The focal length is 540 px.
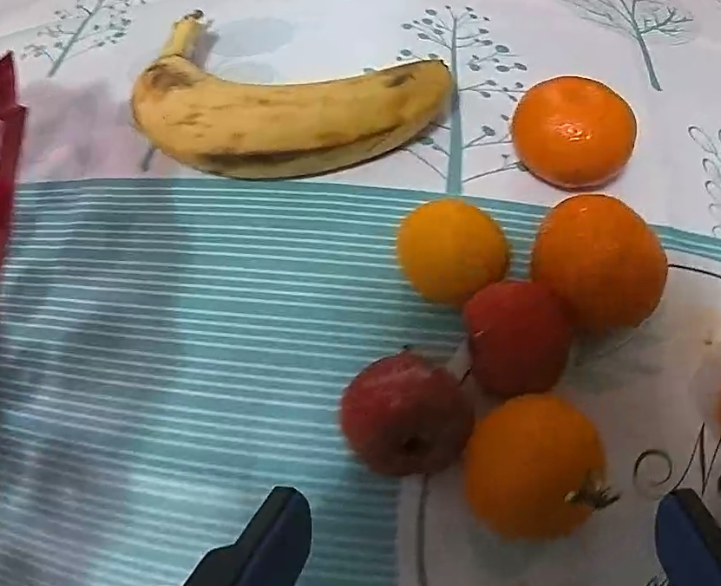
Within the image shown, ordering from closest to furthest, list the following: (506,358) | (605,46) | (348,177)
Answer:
(506,358)
(348,177)
(605,46)

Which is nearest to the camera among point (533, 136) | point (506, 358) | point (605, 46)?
point (506, 358)

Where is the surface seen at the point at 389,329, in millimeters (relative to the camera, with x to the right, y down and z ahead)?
(9, 12, 173)

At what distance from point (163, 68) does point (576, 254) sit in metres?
0.178

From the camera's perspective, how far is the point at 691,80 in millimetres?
229

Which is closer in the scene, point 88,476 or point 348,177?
point 88,476

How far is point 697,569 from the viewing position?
74 millimetres

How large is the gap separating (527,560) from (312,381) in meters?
0.085

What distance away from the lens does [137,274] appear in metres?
0.187

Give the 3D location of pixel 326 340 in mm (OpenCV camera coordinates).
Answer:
(-11, 15, 172)

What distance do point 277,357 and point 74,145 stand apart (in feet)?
0.505

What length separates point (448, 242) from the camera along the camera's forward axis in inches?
6.10

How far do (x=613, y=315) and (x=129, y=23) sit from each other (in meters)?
0.296

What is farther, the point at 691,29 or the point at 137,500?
the point at 691,29

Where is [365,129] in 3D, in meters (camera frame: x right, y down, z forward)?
(0.000, -0.058, 0.184)

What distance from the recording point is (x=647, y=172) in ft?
0.653

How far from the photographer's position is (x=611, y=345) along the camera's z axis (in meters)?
0.166

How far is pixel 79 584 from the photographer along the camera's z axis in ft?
0.460

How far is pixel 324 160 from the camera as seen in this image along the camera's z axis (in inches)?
7.53

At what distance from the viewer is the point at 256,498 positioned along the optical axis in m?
0.151

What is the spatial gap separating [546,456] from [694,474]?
2.87 inches

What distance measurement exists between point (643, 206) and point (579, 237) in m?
0.071

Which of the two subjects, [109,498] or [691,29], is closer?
[109,498]
